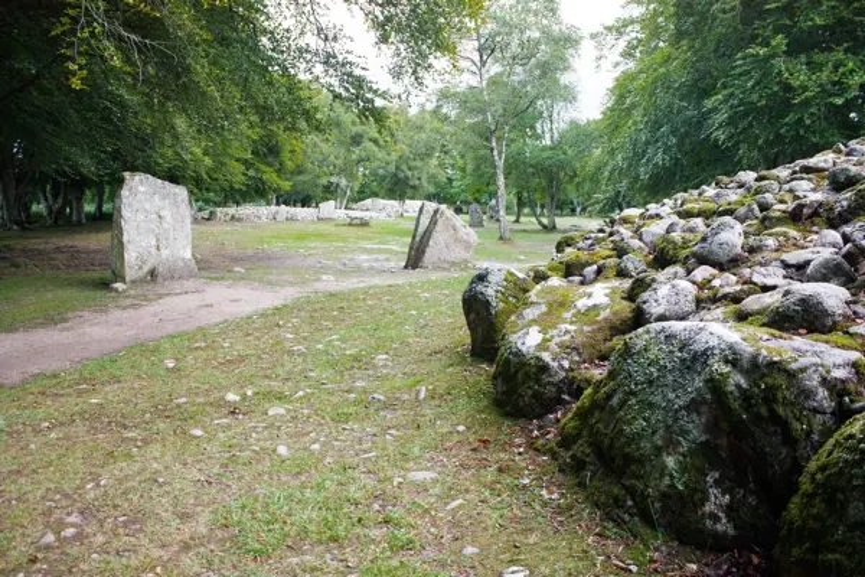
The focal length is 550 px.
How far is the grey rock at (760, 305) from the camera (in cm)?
369.9
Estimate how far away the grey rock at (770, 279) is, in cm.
416.8
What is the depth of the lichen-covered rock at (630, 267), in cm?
564.1
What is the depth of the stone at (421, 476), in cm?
373.6
